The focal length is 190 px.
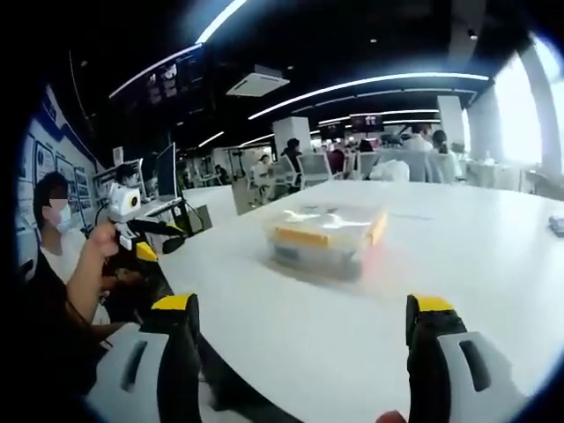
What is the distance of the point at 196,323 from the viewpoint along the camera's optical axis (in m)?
0.079

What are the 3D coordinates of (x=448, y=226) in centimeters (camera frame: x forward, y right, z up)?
(40.5, 41.2, -3.2)

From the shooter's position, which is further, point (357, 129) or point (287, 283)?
point (357, 129)

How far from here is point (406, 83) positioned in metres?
3.285

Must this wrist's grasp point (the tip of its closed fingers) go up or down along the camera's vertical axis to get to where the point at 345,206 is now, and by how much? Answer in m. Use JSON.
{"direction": "up", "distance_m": 0.072}

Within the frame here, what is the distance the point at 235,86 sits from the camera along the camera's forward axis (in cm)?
264.1

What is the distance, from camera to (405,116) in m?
4.359

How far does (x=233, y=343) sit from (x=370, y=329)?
181 millimetres

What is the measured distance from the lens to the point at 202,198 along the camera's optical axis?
1.870 metres

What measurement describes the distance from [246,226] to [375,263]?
45.8cm

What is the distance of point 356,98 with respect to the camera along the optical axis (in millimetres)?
4360

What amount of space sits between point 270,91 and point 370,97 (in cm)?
285.1

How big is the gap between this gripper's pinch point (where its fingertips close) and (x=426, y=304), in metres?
0.077

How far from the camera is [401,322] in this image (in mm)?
190

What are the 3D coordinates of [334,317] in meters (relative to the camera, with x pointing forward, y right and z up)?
(0.227, 0.045, -0.142)

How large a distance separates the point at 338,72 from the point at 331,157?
2035 millimetres

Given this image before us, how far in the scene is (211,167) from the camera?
4712 millimetres

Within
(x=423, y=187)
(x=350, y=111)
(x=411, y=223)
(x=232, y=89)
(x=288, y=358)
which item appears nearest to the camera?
(x=288, y=358)

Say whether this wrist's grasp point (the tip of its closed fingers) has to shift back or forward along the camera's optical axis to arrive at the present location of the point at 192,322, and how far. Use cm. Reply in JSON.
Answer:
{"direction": "back", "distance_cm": 5.3}

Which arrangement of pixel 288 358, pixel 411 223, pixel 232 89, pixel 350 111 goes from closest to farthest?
pixel 288 358
pixel 411 223
pixel 232 89
pixel 350 111

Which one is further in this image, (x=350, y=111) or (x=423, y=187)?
(x=350, y=111)

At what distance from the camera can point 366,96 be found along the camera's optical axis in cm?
425.7

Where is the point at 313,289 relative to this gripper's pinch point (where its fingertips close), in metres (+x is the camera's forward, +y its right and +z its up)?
(0.166, 0.008, -0.070)

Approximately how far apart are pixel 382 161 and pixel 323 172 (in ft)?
4.106

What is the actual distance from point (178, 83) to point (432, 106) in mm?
6148

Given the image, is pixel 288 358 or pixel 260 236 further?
pixel 260 236

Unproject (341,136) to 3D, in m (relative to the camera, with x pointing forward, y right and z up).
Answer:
(3.784, 0.867, 1.716)
